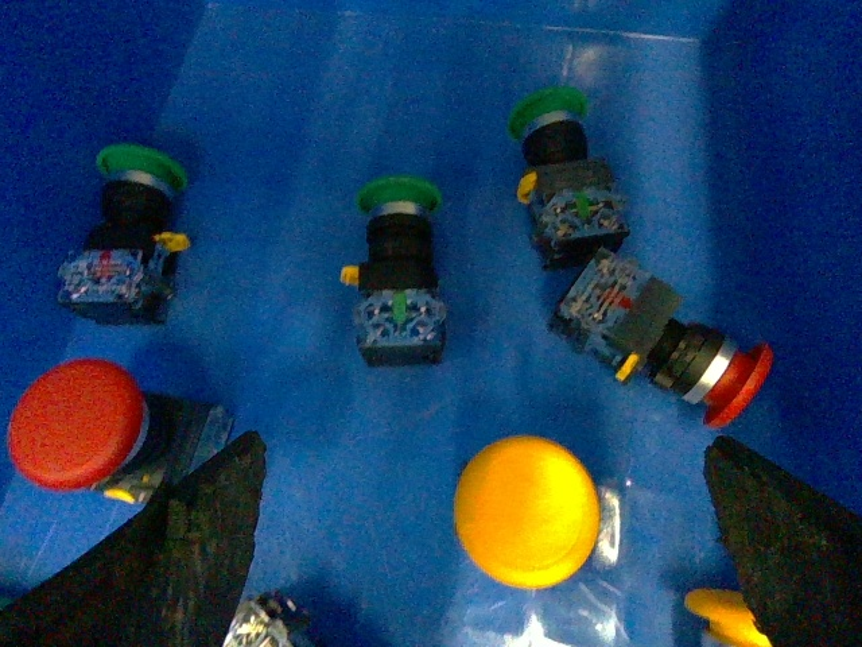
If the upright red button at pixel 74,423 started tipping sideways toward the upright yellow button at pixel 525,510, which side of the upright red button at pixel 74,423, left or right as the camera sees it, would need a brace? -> right
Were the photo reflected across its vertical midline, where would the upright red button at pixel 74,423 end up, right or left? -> right
